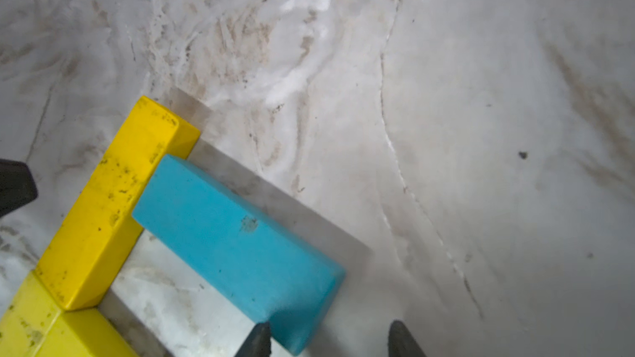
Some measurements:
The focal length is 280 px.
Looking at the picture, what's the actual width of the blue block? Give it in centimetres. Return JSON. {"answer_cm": 3.1}
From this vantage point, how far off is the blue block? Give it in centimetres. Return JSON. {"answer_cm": 10.4}
